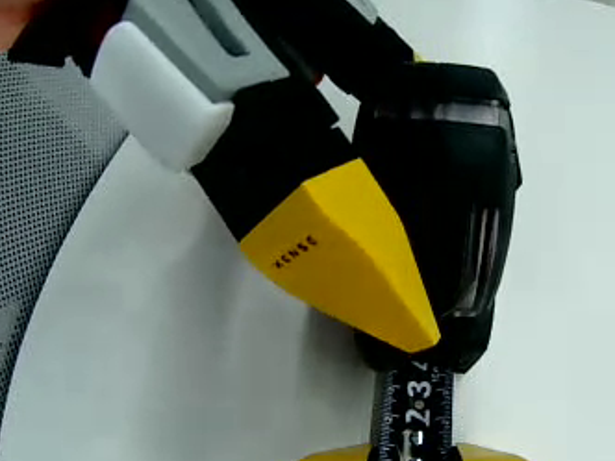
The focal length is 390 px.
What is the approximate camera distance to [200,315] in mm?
166

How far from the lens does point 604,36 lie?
0.264 meters

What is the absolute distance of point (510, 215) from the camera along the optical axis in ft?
0.292

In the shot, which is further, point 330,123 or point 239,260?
point 239,260

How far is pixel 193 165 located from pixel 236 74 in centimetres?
2.0

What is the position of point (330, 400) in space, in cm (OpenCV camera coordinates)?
(0.6, 6.1, 13.2)

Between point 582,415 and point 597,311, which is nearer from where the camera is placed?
point 582,415

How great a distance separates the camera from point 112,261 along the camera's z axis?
0.199 meters

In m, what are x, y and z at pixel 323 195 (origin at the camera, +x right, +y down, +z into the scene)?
(0.003, -0.007, 0.073)

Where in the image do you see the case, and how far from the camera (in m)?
(441, 197), 0.088 m

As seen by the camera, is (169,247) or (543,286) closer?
(543,286)

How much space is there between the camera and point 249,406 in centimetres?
13.7

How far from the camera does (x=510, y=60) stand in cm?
24.6

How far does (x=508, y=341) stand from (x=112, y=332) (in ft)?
0.582

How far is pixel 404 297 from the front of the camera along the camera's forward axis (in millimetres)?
81

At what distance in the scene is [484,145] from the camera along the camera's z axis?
8.5 centimetres

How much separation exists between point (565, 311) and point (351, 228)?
0.112m

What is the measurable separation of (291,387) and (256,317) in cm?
3.4
